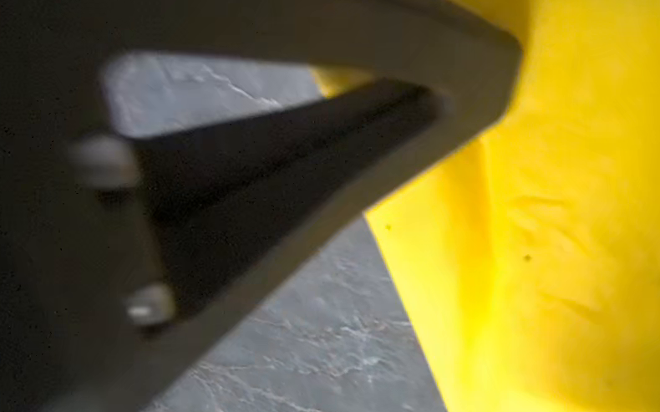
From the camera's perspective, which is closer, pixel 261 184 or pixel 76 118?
pixel 76 118

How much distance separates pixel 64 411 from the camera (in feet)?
0.272

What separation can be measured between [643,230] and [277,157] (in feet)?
0.206

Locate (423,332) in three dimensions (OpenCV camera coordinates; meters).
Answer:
(0.022, 0.028, 0.129)

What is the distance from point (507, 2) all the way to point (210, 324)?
0.223 feet

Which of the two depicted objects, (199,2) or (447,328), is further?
(447,328)

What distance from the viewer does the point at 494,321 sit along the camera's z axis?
112mm

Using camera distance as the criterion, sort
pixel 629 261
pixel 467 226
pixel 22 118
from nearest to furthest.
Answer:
pixel 22 118, pixel 629 261, pixel 467 226

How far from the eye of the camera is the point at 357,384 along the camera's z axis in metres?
0.185

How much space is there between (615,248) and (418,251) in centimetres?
4.3

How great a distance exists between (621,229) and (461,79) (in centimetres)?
3.7

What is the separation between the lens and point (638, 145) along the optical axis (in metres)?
0.085

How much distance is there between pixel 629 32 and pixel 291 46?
0.172 feet

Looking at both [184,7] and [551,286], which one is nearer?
[184,7]

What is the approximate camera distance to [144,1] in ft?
0.200

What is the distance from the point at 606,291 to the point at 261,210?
0.061 meters

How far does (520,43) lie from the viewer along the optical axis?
9.4cm

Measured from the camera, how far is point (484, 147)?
4.17 inches

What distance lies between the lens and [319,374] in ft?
0.654

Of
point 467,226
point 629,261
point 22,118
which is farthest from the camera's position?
point 467,226

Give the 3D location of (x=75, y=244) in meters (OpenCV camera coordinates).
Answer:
(-0.026, 0.004, 0.071)

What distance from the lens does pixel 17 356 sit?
7.7cm

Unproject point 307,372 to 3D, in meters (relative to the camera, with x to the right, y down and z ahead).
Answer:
(-0.006, 0.055, 0.204)
